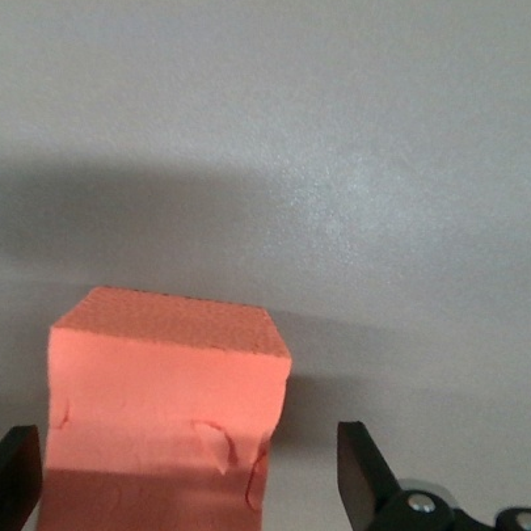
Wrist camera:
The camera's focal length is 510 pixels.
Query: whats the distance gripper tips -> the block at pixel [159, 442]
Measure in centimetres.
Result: roughly 4cm
